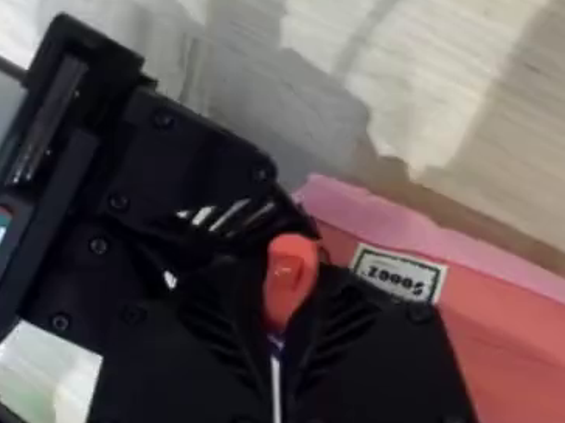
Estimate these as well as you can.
nearest pick (the label near x=399, y=278, pixel x=232, y=175) = pixel x=232, y=175
pixel x=519, y=123–the label near x=399, y=278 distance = 87 millimeters
estimated 3D distance, pixel x=559, y=113 to pixel x=545, y=357 = 99 millimeters
viewer distance to pixel x=194, y=301 = 170 millimeters
pixel x=232, y=175 distance from pixel x=194, y=301 = 42 millimeters
